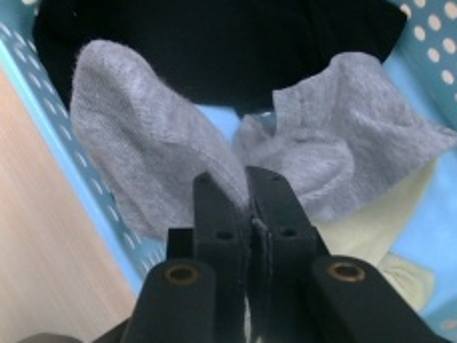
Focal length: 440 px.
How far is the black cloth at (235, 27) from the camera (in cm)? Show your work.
Actual size: about 20.8 cm
Endpoints: (33, 27), (403, 27)
Size in the image = 403 - 33 = 370 px
Depth = focal length * actual size / size in the image = 440 * 20.8 / 370 = 24.7 cm
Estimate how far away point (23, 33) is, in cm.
23.2
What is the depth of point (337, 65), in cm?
23.1
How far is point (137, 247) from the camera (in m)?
0.21
